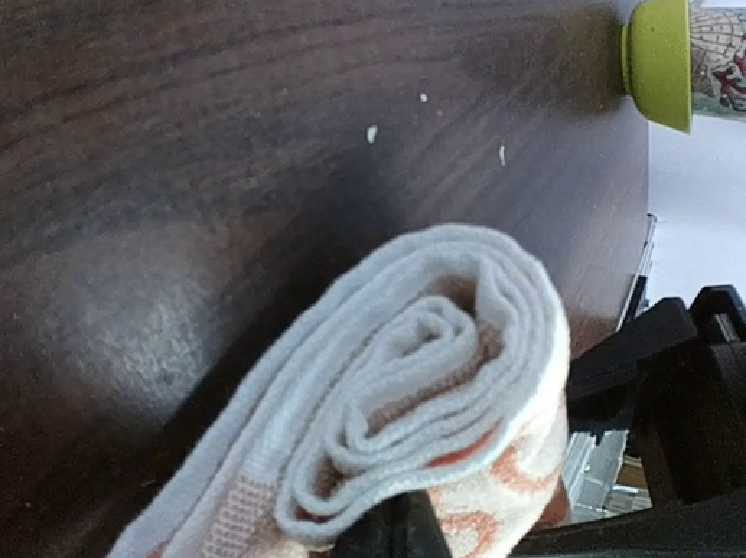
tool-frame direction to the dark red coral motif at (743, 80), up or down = up
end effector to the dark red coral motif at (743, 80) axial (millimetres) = 211
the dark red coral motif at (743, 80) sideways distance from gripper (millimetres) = 233 to the right
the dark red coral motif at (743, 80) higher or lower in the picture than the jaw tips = higher
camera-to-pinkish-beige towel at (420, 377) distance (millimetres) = 79
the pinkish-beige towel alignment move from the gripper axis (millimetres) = 5 to the right and 34 up
